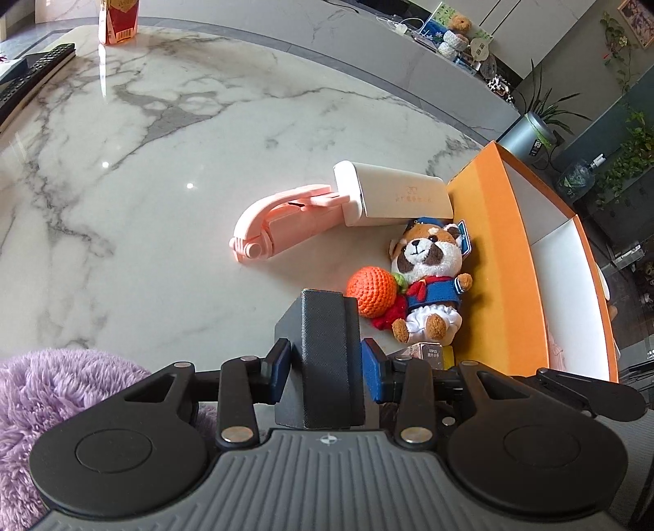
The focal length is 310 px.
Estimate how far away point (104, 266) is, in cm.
19.3
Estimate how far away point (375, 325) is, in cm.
25.0
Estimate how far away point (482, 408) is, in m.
0.063
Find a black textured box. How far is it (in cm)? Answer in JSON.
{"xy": [323, 391], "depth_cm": 13.5}
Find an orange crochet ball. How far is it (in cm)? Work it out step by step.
Pixel: (373, 286)
Edge pixels: (358, 271), (386, 309)
Size in the image = sqrt((386 - 358)^2 + (309 - 271)^2) = 47 px
Physical size ≈ 3.8 cm
Distance = focal length * physical size / size in the image = 310 * 3.8 / 47 = 25.1 cm
